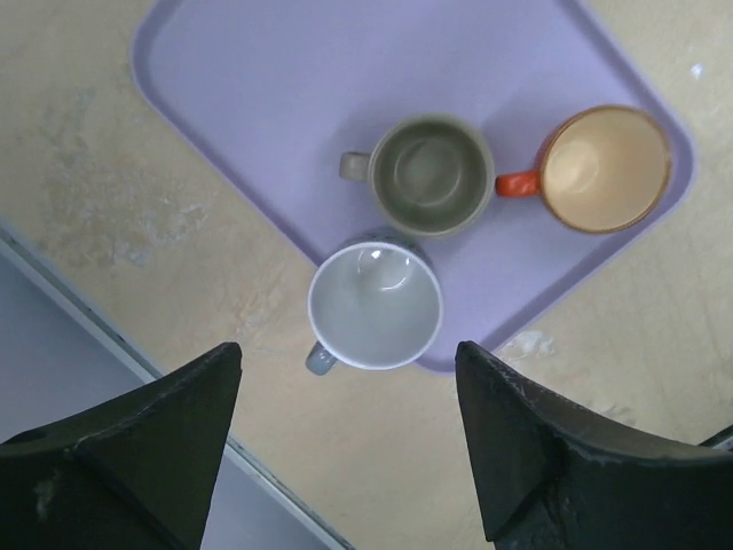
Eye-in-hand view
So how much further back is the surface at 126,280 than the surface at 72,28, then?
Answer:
1.9in.
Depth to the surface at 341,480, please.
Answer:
14.5in.
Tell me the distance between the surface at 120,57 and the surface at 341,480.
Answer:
13.8in.
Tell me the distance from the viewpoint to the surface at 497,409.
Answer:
4.1in.
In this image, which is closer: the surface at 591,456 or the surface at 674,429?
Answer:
The surface at 591,456.
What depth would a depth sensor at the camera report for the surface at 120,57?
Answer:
11.3in.
